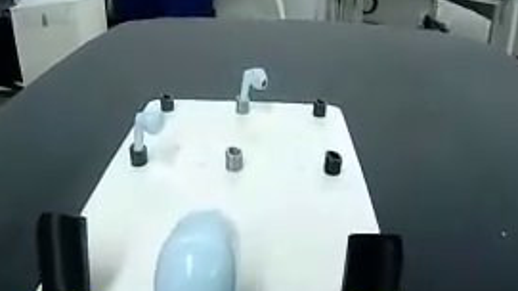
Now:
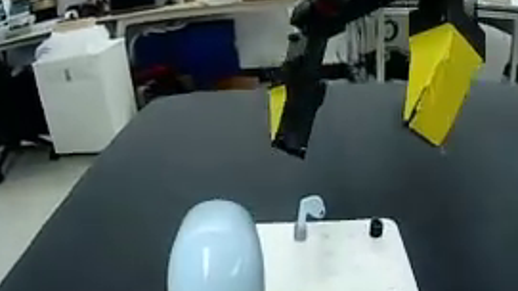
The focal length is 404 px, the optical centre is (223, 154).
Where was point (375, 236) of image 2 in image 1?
[318, 116]
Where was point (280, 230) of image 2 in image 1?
[223, 107]
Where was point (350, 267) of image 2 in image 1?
[290, 134]
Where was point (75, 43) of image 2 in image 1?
out of view
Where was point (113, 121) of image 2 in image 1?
hidden
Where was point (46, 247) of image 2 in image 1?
out of view
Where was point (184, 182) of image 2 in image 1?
[139, 76]
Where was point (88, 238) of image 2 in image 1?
[40, 114]
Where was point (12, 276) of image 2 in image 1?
out of view
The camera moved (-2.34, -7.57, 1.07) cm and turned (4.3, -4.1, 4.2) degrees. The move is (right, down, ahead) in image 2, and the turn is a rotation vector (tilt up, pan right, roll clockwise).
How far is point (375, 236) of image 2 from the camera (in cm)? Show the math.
Match in image 1: (318, 116)
Lens distortion: too large to triangulate
Estimated depth: about 29.0 cm
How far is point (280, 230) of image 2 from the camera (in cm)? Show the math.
Match in image 1: (223, 107)
Lens distortion: small
Without the rotation = (223, 107) rotated by (-4.3, 4.1, -4.2) degrees = (250, 137)
Shift in y = 137 - 230 = -93 px
Pixels from centre = 137 - 154 = -17 px
Depth = (focal length * move down - pixels from centre * move ahead) / shift = (404 * (-7.57) - (-17) * 1.07) / (-93) = (-3058.28 - (-18.19)) / (-93) = -3040.09 / (-93) = 32.7 cm
